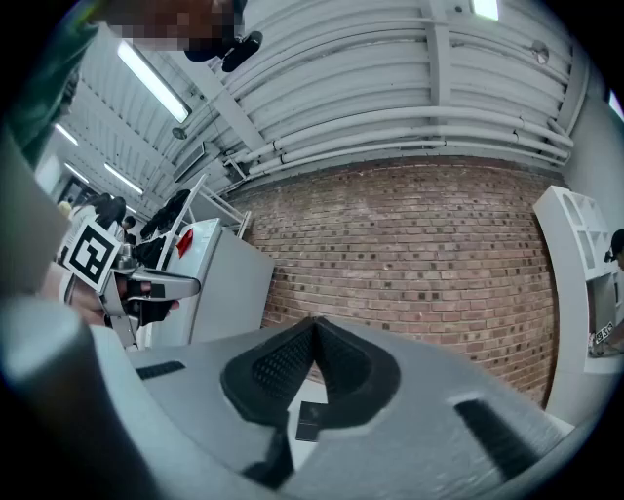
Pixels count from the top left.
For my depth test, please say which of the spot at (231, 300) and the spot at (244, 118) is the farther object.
The spot at (244, 118)

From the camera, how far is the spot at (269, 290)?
~43.1 inches

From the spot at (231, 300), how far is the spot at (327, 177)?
~51.9 inches

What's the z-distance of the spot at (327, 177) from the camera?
~54.2 inches

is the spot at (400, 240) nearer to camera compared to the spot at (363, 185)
Yes

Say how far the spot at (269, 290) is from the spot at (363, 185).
~45.8 inches

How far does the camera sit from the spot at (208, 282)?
~23.8 inches

